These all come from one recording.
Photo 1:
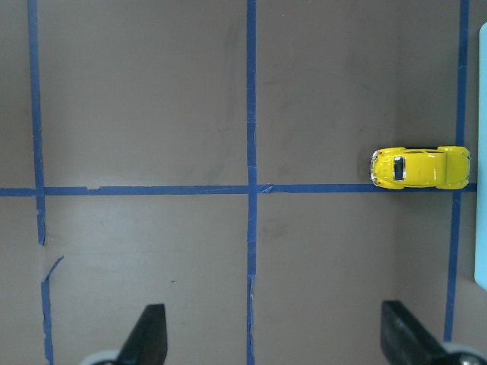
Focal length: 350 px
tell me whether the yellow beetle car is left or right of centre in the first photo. Right
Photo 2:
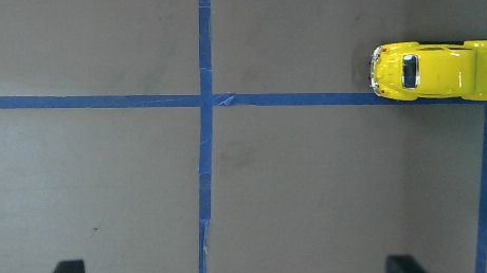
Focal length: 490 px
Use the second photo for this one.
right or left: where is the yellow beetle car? Right
